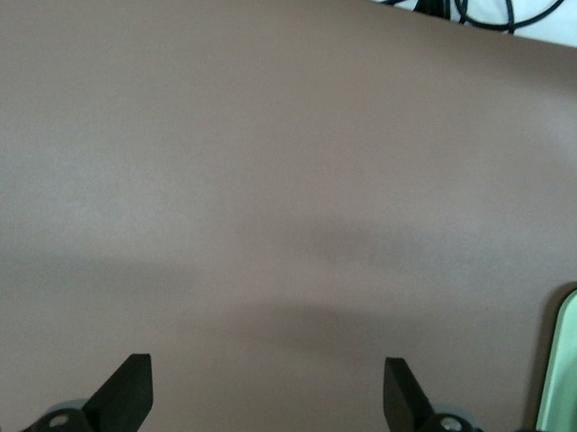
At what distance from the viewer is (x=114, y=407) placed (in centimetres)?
11.8

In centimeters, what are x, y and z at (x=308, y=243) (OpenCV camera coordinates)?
(1.7, 2.3, 33.0)

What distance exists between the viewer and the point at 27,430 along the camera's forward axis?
10.5 centimetres

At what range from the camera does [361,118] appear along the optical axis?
0.334 meters

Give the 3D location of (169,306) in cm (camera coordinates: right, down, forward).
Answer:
(-9.7, 7.4, 32.0)

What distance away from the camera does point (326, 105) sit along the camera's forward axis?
0.332 meters

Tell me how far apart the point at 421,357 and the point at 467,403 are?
0.061m

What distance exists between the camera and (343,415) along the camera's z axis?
0.331 meters

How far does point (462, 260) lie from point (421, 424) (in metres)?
0.259

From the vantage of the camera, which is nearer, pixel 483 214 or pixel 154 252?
pixel 154 252

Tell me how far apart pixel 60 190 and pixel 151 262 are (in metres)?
0.091

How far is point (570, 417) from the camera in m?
0.344

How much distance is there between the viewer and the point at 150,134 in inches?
12.60

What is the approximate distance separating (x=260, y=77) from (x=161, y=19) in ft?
0.297

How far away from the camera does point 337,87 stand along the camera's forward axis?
33.2 cm

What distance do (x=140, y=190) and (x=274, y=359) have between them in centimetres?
17.7

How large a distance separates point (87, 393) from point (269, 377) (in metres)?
0.148

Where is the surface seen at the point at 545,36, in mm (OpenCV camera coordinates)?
(235, -164, 360)

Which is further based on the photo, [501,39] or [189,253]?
[501,39]

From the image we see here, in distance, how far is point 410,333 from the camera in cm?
33.6

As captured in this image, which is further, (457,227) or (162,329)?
(457,227)
